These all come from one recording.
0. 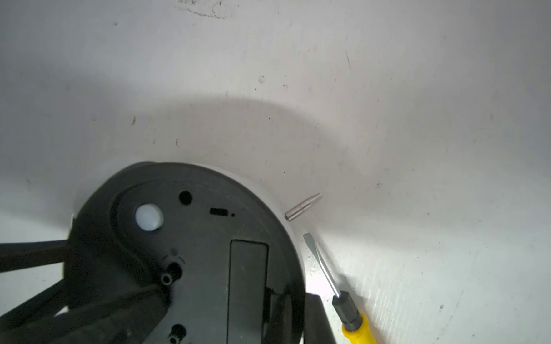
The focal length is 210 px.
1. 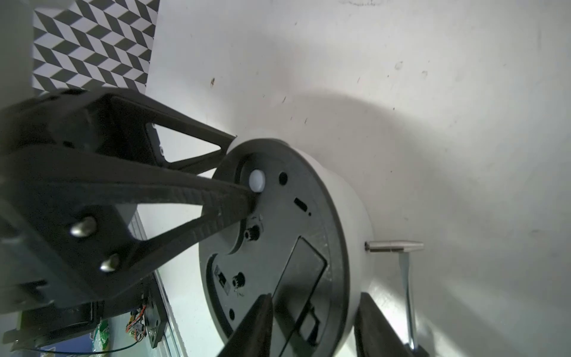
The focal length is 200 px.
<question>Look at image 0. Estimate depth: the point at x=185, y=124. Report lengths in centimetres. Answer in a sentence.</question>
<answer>Measured from the camera, the point at x=185, y=124 is 13.7cm away.</answer>
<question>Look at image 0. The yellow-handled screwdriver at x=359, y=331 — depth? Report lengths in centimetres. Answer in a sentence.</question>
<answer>Measured from the camera, the yellow-handled screwdriver at x=359, y=331 is 13.1cm away.</answer>
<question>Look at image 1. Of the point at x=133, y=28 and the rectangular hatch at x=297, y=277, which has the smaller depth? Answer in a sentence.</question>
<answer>When the point at x=133, y=28 and the rectangular hatch at x=297, y=277 are compared by distance to the camera, the closer is the rectangular hatch at x=297, y=277.</answer>
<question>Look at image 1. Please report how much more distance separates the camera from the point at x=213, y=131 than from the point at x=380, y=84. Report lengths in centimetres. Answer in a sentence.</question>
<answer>Along the optical axis, the point at x=213, y=131 is offset behind the point at x=380, y=84 by 3.0cm.</answer>
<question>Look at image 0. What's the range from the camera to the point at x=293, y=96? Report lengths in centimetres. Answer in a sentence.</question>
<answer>The point at x=293, y=96 has a depth from the camera of 12.9cm.</answer>
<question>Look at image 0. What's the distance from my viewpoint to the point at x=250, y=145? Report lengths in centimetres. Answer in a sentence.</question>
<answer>From the lens, the point at x=250, y=145 is about 13.4cm away.</answer>
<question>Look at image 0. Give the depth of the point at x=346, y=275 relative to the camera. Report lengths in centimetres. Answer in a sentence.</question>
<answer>Along the camera's viewing axis, the point at x=346, y=275 is 13.6cm out.</answer>
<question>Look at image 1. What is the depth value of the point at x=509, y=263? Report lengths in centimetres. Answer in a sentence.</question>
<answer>The point at x=509, y=263 appears at a camera distance of 8.2cm.</answer>
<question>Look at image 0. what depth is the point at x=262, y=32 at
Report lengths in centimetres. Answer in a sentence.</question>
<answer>The range from the camera to the point at x=262, y=32 is 12.8cm.</answer>
